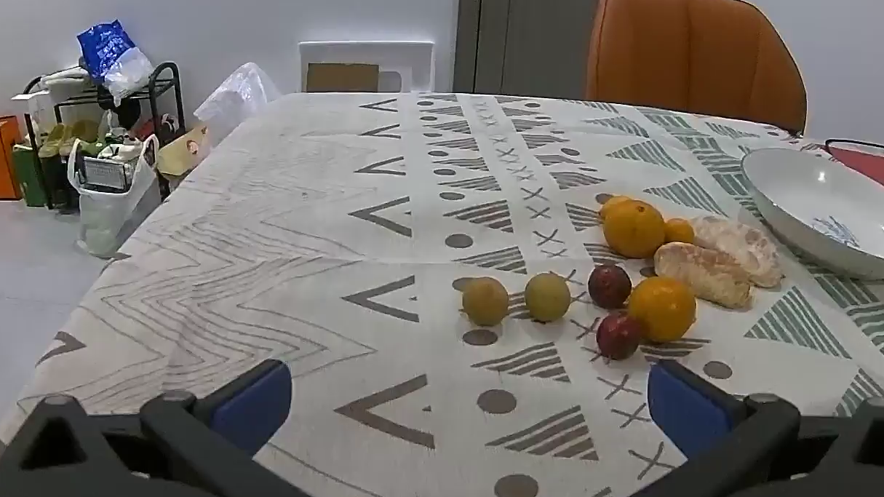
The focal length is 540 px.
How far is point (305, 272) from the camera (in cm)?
32.0
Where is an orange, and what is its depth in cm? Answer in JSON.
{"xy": [660, 303], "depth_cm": 28.0}
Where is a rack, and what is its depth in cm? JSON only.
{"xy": [156, 86], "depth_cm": 159.2}
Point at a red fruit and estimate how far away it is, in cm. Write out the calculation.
Position in the image: (620, 332)
Edges: (607, 356), (630, 316)
Size in pixels = sqrt((630 - 607)^2 + (356 - 316)^2) = 46 px
Real size ≈ 2.5 cm
Distance from the camera = focal length * real size / size in pixels = 540 * 2.5 / 46 = 29.3 cm
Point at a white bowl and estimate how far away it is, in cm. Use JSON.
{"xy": [818, 204], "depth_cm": 45.8}
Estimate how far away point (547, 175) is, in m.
0.445
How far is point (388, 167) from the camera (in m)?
0.449
